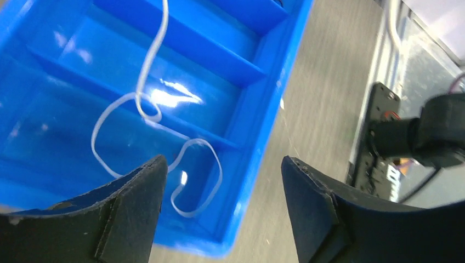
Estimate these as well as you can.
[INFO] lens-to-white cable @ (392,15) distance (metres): 0.46
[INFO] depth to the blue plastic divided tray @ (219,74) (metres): 0.27
